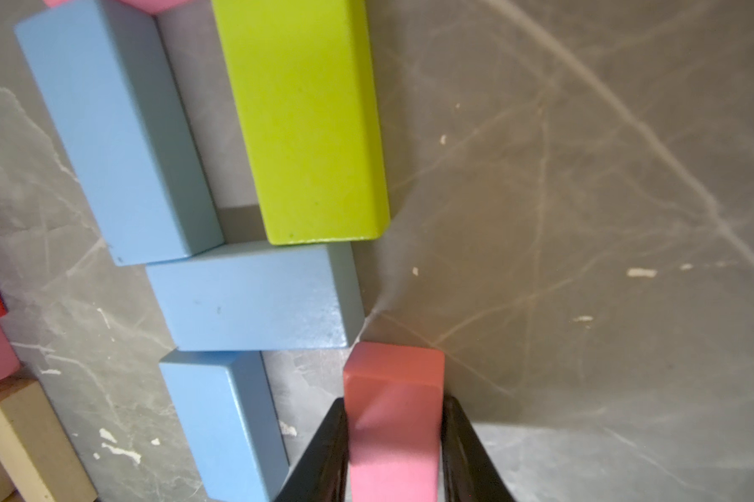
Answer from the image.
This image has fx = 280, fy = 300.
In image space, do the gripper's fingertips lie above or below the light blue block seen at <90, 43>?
In the photo, the gripper's fingertips are below the light blue block seen at <90, 43>.
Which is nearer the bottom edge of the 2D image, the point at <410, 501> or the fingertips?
The point at <410, 501> is nearer the bottom of the 2D image than the fingertips.
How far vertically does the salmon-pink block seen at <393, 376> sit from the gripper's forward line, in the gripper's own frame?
I'd say 0.9 inches up.
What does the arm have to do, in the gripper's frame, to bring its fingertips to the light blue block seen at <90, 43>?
The gripper should go 2.9 inches left, 3.9 inches up and 0.7 inches forward.
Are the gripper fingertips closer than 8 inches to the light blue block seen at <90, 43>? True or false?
True.
